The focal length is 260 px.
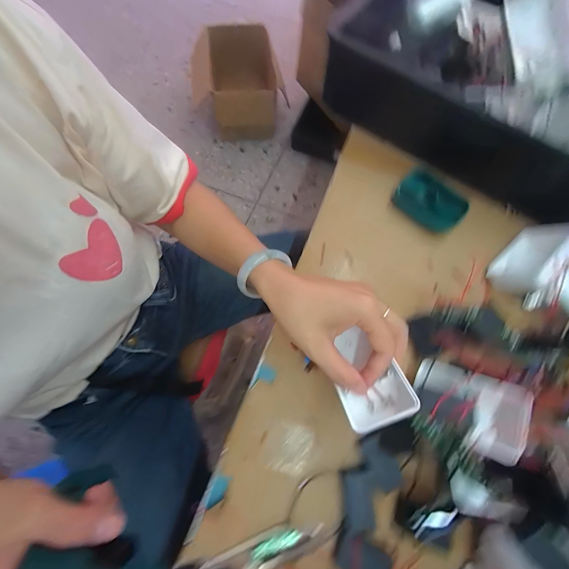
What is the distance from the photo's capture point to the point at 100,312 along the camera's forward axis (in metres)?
0.249

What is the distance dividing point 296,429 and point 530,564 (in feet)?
0.671

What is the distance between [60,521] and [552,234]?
54.0 cm

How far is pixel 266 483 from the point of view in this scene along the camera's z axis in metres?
0.262

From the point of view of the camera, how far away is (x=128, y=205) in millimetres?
273

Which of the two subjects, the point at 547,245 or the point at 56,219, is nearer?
the point at 56,219

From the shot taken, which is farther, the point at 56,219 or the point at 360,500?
the point at 360,500

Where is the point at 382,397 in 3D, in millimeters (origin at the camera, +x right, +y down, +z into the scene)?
(86, 99, 230)

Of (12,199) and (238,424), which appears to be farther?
(238,424)

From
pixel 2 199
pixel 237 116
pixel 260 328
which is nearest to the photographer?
pixel 2 199

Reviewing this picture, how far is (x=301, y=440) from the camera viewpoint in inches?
10.95

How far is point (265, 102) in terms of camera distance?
122.0 cm

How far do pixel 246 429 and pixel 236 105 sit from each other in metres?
1.429

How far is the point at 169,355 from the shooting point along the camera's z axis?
421mm

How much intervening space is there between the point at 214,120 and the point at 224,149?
0.148 m

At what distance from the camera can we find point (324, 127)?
141.4 cm

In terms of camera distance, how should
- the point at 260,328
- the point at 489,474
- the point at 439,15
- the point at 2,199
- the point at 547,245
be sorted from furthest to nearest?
1. the point at 260,328
2. the point at 439,15
3. the point at 547,245
4. the point at 489,474
5. the point at 2,199

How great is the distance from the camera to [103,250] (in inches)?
8.88

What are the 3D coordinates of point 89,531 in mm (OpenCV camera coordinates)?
(-127, 161, 171)

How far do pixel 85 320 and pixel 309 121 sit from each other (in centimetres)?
154.5

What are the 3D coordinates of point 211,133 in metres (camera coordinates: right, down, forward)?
(-0.380, -0.783, 1.364)

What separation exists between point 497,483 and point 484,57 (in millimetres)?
495

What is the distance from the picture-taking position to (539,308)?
321 mm
